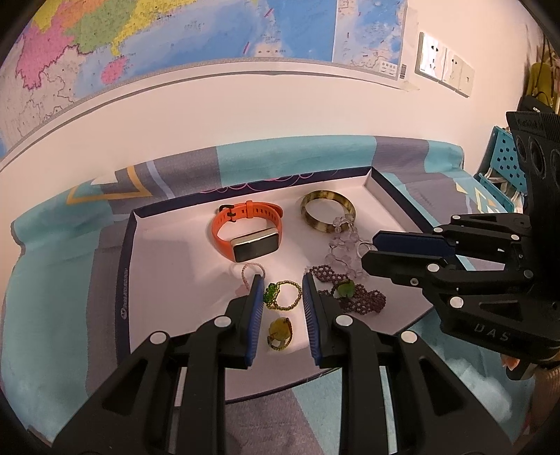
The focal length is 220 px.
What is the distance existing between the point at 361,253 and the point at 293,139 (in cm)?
18.2

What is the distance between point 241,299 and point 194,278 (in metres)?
0.09

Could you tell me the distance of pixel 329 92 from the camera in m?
0.26

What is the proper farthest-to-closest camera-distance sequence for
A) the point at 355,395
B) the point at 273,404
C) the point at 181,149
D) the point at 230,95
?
1. the point at 181,149
2. the point at 230,95
3. the point at 273,404
4. the point at 355,395

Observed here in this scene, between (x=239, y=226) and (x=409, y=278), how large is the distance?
16.4 cm

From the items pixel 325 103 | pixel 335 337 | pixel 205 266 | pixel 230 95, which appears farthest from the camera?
pixel 325 103

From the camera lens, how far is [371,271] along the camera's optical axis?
0.13m

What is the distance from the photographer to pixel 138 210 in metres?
0.19

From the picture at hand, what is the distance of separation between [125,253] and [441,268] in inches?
9.23

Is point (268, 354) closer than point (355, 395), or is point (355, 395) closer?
point (355, 395)

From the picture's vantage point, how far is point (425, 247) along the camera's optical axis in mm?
120

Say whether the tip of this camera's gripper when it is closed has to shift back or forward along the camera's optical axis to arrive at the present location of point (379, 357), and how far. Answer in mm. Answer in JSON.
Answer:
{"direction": "back", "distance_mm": 67}

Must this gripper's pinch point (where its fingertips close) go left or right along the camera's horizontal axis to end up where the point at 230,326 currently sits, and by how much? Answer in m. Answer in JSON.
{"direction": "left", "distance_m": 0.020}

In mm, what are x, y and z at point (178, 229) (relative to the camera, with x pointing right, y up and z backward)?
(-108, -4, -206)

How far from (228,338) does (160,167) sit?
237 millimetres

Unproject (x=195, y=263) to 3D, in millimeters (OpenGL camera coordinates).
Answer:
(-78, -34, -181)

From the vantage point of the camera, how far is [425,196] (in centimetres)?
27.9

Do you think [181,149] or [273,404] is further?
[181,149]

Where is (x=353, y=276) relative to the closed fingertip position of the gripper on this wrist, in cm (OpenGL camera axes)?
(6.3, -1.0, -4.9)

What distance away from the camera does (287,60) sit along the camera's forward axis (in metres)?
0.21

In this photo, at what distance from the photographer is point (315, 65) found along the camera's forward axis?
0.733 ft

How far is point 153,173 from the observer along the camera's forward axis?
23.1 centimetres

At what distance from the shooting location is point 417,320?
0.407ft

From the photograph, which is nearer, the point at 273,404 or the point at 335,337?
the point at 335,337

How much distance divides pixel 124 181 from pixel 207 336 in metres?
0.25

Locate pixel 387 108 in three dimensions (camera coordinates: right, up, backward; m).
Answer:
(0.182, 0.202, -0.298)

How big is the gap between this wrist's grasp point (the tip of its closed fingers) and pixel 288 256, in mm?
65
